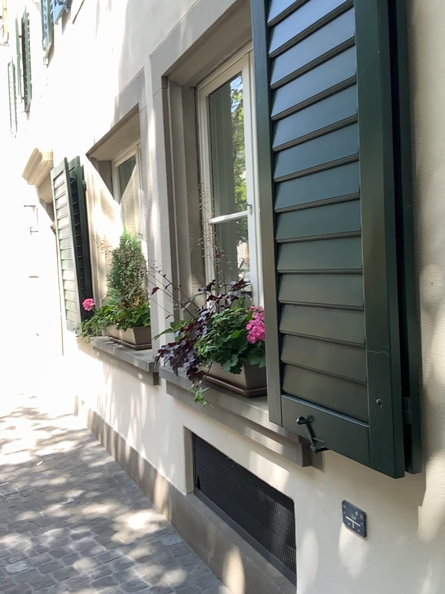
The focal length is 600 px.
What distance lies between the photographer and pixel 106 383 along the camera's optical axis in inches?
190

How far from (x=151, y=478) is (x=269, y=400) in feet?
6.49

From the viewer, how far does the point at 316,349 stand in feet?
5.63

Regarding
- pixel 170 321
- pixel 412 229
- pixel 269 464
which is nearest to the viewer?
pixel 412 229

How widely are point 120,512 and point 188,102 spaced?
2354 mm

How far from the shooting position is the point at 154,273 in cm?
334

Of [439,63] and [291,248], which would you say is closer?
[439,63]

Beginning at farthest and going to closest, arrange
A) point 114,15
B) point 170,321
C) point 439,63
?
point 114,15 > point 170,321 > point 439,63

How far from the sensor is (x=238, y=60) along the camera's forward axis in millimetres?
2631

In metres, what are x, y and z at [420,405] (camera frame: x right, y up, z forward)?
(0.48, -0.27, 1.48)

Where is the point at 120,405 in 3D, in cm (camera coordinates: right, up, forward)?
(-73, -78, 432)

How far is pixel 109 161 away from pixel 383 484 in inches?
145

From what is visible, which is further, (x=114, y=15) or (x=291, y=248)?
(x=114, y=15)

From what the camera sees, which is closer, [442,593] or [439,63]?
[439,63]

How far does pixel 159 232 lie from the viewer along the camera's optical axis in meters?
3.23

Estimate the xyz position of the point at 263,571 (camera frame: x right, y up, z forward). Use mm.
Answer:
(159, -1065, 2356)

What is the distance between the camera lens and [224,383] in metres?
2.32

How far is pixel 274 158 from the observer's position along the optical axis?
1855mm

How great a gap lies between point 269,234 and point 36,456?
142 inches

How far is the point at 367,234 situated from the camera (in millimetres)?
1463

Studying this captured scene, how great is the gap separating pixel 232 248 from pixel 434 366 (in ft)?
5.68

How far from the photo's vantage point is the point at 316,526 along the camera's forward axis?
1.98 metres

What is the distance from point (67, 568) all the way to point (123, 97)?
2662mm
